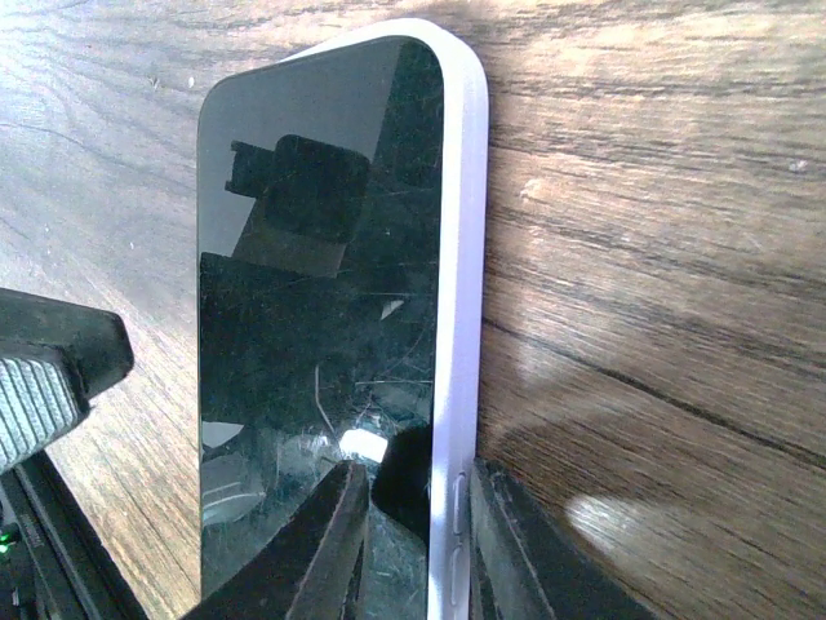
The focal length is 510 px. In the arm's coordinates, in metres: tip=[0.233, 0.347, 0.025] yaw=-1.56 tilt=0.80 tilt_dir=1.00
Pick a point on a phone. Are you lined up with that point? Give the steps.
Phone: at (342, 154)
Spot straight below the gripper: (418, 491)
Offset right in the image: about -0.013 m
Offset up in the image: about 0.064 m
Image right, in the arm's axes = (cos(yaw), sin(yaw)) = (cos(-1.56), sin(-1.56)) = (0.011, -1.000)
Image up, in the arm's axes = (-sin(yaw), cos(yaw)) = (1.000, 0.011)
Move = offset right * image right + offset up * image up = -0.013 * (0.011, -1.000) + 0.064 * (1.000, 0.011) = (0.064, 0.014) m
Target = tip + move = (0.233, 0.347) + (0.064, 0.014) = (0.297, 0.361) m
Distance to move = sqrt(0.064^2 + 0.014^2) = 0.066 m
Lined up (within 0.02 m)? 0.066 >= 0.02, so no
